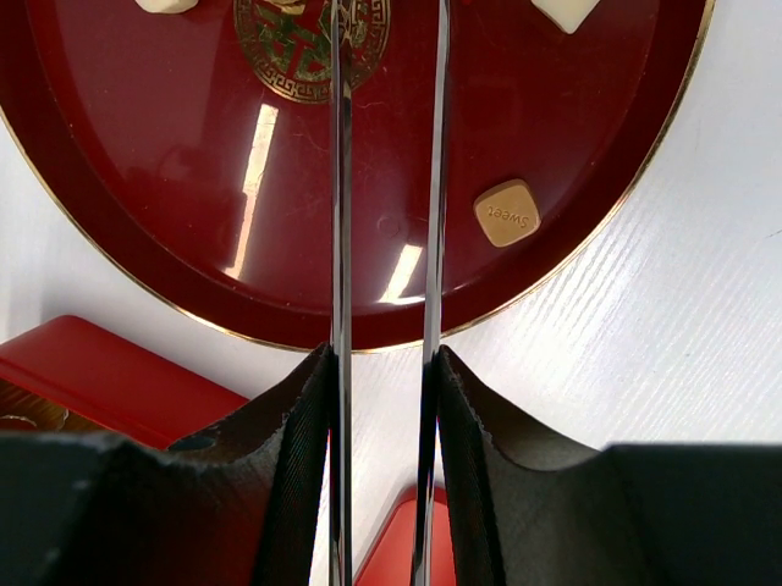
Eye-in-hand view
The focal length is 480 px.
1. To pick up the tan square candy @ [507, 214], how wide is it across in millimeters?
24mm
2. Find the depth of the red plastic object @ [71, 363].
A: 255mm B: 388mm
A: 255mm
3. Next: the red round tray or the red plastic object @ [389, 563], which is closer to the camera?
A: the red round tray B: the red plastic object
A: the red round tray
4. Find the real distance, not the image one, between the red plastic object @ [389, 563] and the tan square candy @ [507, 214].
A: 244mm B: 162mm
A: 244mm
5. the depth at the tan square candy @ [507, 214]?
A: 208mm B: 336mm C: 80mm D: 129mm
A: 208mm
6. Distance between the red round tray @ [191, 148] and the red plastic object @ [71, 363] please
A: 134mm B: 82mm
A: 134mm
